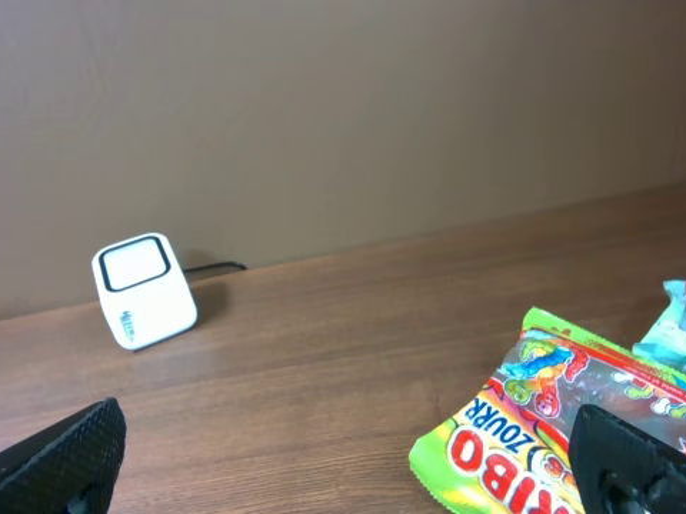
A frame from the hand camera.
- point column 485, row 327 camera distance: 0.43 metres
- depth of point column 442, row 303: 0.48 metres
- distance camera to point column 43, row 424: 0.42 metres
